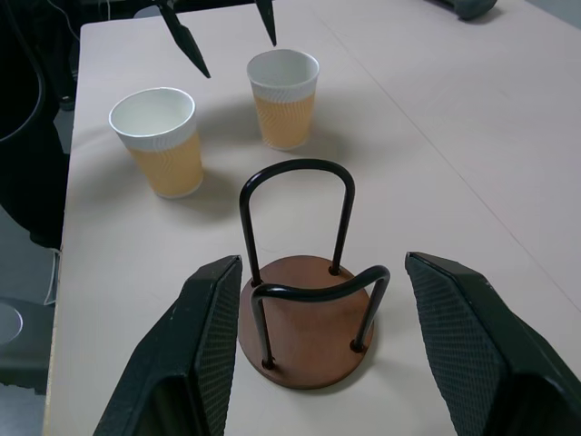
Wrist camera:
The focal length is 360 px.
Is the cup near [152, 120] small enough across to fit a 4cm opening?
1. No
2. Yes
1. No
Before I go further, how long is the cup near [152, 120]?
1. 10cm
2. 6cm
1. 10cm
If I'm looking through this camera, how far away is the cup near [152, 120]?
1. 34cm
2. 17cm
1. 34cm
